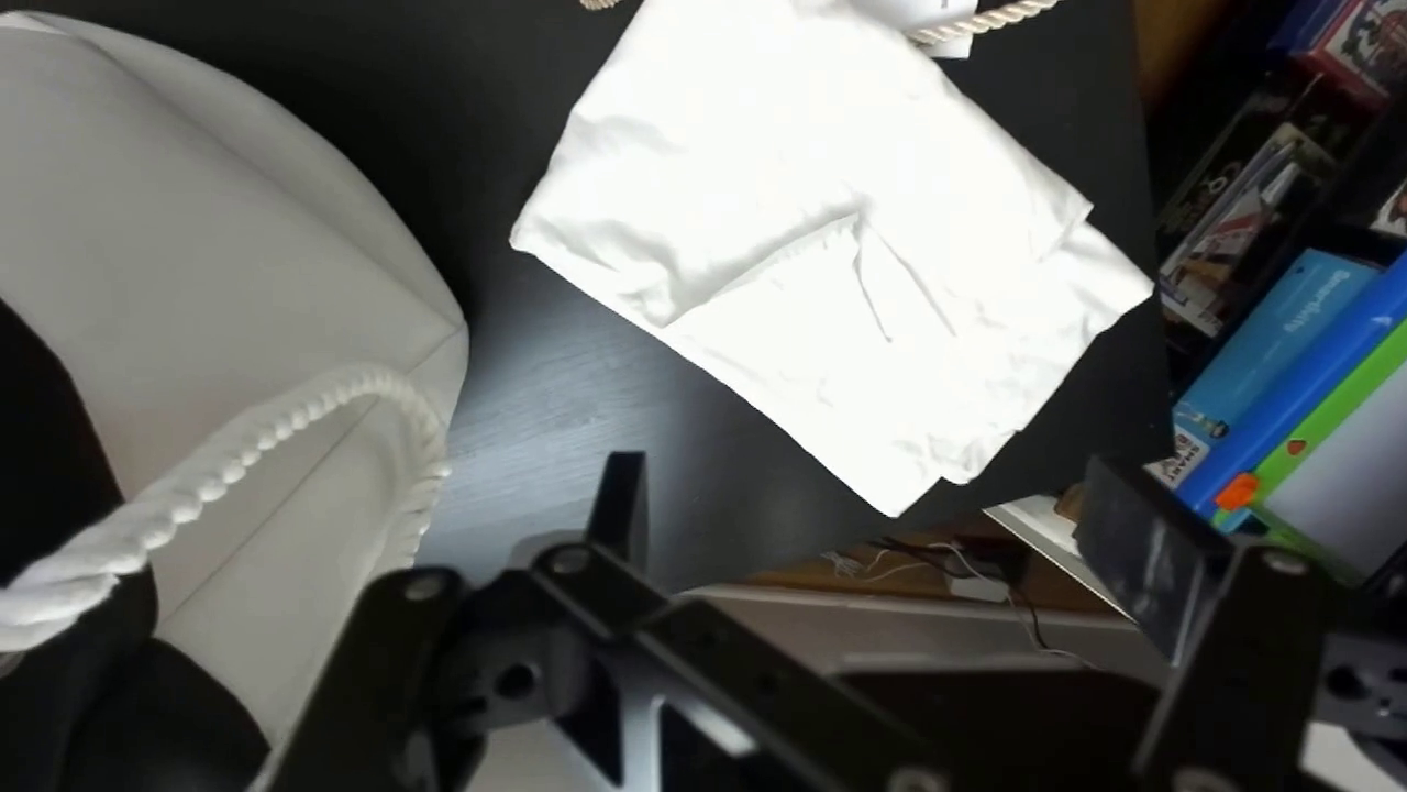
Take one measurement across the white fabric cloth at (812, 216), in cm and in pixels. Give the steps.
Real size ≈ 38.3 cm
Opposite edges: (604, 66), (1053, 390)
Size in pixels = sqrt((1053 - 604)^2 + (390 - 66)^2) = 554 px
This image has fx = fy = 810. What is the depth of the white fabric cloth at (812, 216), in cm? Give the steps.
Distance from the camera = focal length * real size / size in pixels = 810 * 38.3 / 554 = 56.0 cm
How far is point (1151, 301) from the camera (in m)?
0.583
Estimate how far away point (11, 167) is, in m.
0.257
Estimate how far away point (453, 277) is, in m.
0.562
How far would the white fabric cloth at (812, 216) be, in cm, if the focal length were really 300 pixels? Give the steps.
Distance from the camera = focal length * real size / size in pixels = 300 * 38.3 / 554 = 20.7 cm
